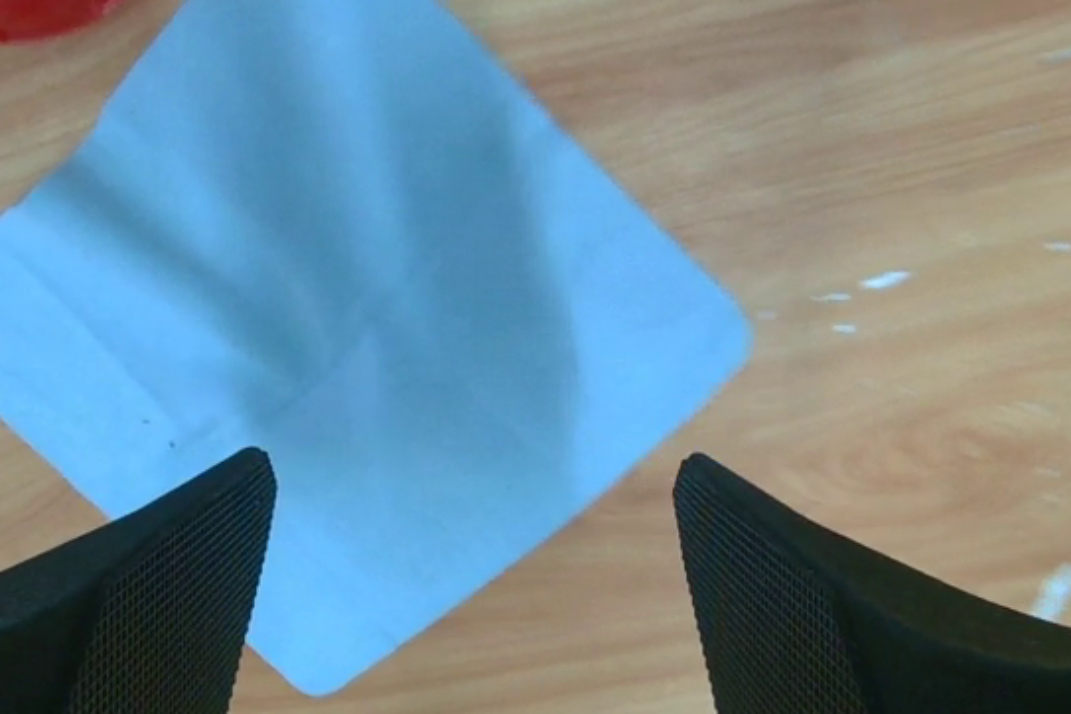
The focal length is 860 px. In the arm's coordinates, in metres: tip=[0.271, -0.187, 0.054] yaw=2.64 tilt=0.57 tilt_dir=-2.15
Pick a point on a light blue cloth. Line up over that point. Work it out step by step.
Light blue cloth: pixel (326, 271)
Going straight down, the gripper lands at: (461, 385)
Offset right in the image ≈ -0.029 m
Offset up in the image ≈ 0.025 m
Image right, in the arm's axes = (cos(yaw), sin(yaw)) = (cos(2.64), sin(2.64)) = (-0.877, 0.481)
Image up, in the arm's axes = (-sin(yaw), cos(yaw)) = (-0.481, -0.877)
Move = offset right * image right + offset up * image up = -0.029 * (-0.877, 0.481) + 0.025 * (-0.481, -0.877) = (0.013, -0.036) m
Target = tip + move = (0.271, -0.187) + (0.013, -0.036) = (0.284, -0.223) m
Length of the move = sqrt(0.013^2 + (-0.036)^2) = 0.038 m
Lined up before moving (within 0.02 m)? 0.038 >= 0.02, so no
